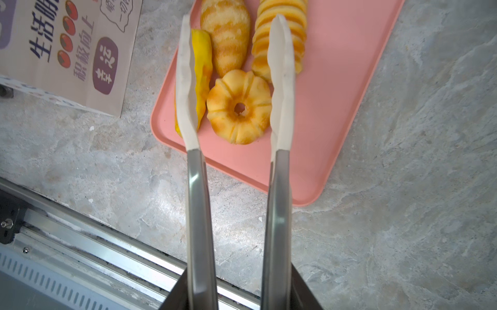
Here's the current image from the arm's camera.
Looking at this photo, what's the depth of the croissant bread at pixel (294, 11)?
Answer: Its depth is about 20.9 centimeters.
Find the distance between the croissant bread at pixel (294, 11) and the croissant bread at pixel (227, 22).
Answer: Approximately 8.3 centimeters.
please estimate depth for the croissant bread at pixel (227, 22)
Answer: Around 22.0 centimeters.
